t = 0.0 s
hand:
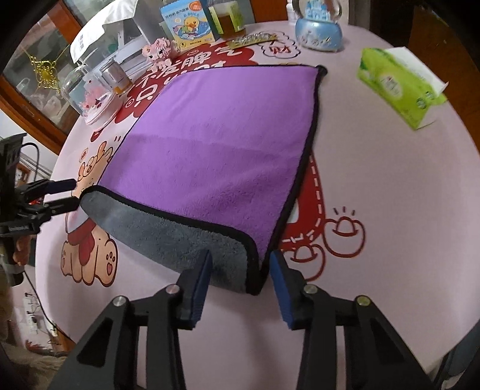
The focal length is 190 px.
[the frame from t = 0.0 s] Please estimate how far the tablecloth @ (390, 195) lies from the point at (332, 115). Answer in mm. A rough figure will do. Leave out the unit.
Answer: 117
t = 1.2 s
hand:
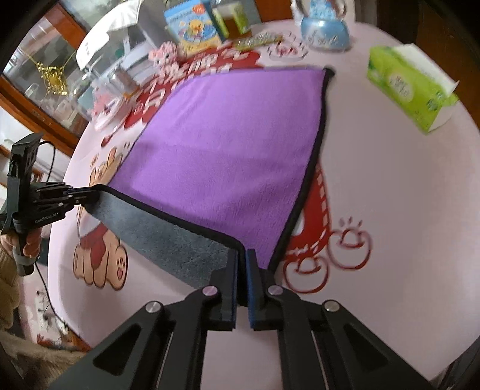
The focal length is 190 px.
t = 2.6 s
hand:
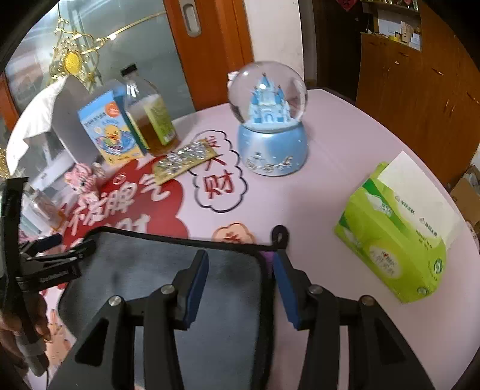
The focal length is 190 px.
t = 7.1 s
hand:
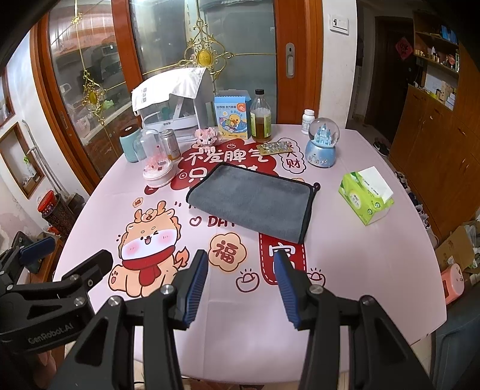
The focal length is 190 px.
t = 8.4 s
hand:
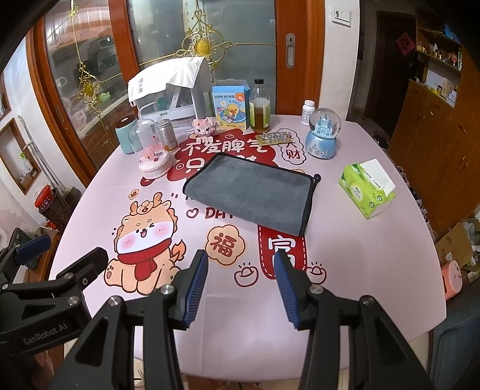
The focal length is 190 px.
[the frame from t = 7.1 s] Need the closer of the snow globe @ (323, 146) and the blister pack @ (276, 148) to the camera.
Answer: snow globe
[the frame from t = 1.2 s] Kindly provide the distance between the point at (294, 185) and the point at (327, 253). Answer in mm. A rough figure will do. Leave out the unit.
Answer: 68
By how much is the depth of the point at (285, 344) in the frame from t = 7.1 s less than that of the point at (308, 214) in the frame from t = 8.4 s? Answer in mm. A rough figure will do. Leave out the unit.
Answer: 136
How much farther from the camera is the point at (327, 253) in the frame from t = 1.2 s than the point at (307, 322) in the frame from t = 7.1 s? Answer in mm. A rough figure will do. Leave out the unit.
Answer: 76
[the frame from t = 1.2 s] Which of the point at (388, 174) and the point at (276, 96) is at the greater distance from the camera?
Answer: point at (276, 96)
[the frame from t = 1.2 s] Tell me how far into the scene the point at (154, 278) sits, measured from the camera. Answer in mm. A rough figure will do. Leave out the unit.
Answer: 181
